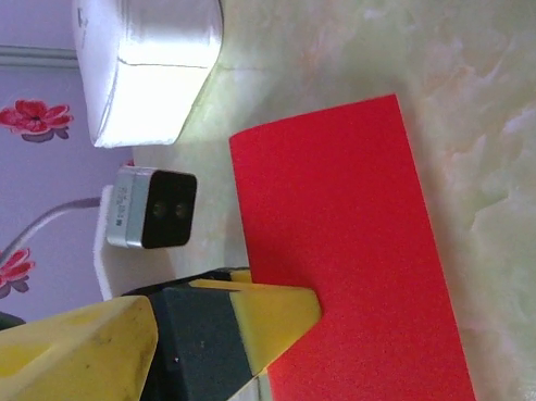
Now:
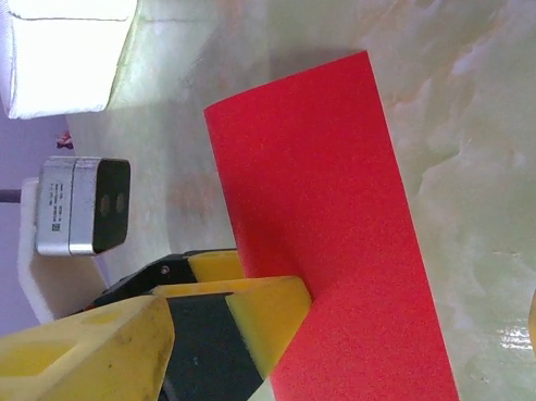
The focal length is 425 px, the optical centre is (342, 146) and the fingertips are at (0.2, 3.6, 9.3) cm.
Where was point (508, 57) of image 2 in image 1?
out of view
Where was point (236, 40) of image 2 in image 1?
[310, 91]
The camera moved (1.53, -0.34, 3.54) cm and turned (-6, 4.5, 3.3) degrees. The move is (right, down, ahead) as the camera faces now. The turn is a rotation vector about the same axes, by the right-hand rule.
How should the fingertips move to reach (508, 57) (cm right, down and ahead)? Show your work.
In image 1: out of view, so can't triangulate
Depth by eye: about 13.1 cm
Right of the camera = (x - centre x) * depth / focal length = (508 - 342) * 13.1 / 425 = 5.1 cm
Down from the camera = (y - centre y) * depth / focal length = (57 - 146) * 13.1 / 425 = -2.7 cm
From the fingertips = (right, down, depth) - fingertips = (5.1, -2.7, 13.1) - (0.2, 3.6, 9.3) = (4.9, -6.3, 3.8) cm
Would closing now pinch that exact spot? no
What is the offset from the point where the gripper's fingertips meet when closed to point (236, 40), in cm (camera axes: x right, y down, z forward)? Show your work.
In image 1: (310, 91)
Lens distortion: small
With the camera's turn undone = (310, 91) rotated by (6, -4.5, -3.3) degrees = (271, 47)
Parallax in x = 271 - 236 = 35 px
Pixels from centre = 271 - 342 = -71 px
Depth = (focal length * move right - pixels from centre * move ahead) / parallax = (425 * 1.53 - (-71) * 3.54) / 35 = (650.25 - (-251.34)) / 35 = 901.59 / 35 = 25.8 cm
Right of the camera = (x - centre x) * depth / focal length = (236 - 342) * 25.8 / 425 = -6.4 cm
Down from the camera = (y - centre y) * depth / focal length = (40 - 146) * 25.8 / 425 = -6.4 cm
From the fingertips = (right, down, depth) - fingertips = (-6.4, -6.4, 25.8) - (0.2, 3.6, 9.3) = (-6.6, -10.0, 16.5) cm
Would closing now pinch that exact spot? no
